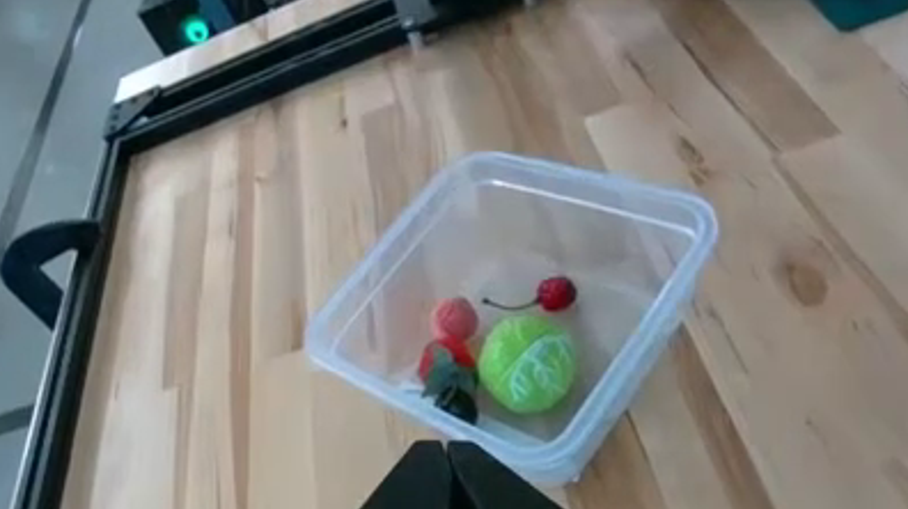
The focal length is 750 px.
1. Teleop check — nudging the hand 60 cm forward, would it still be short of the bright green ball located at (528,356)? Reply YES or NO.
NO
2. Test item: indicate whether the bright green ball located at (528,356) is located left or right of the gripper.
right
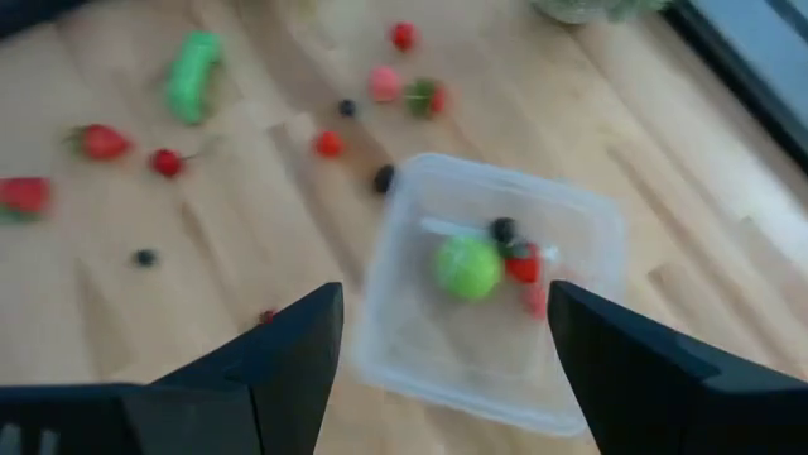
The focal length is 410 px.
3. Teleop check — nudging the hand 10 cm forward, would it still be short of the red strawberry located at (23,190)? Reply YES or NO.
YES
4. Test item: indicate whether the red strawberry located at (23,190) is located left or right of the gripper.
left
